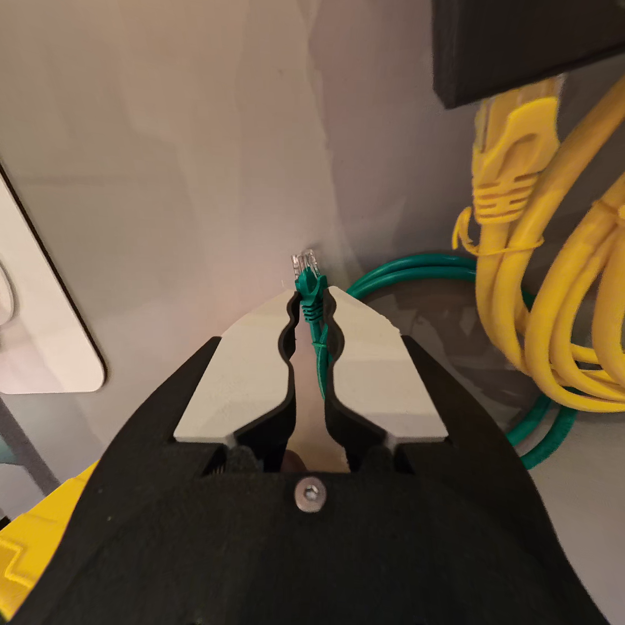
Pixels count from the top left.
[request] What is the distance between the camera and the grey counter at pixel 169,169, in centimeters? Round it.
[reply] 14 cm
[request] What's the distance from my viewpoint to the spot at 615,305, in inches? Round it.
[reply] 3 in
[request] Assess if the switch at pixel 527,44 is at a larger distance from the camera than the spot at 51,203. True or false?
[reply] false
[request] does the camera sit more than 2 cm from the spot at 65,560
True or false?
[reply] true
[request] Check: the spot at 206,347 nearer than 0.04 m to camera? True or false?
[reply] false
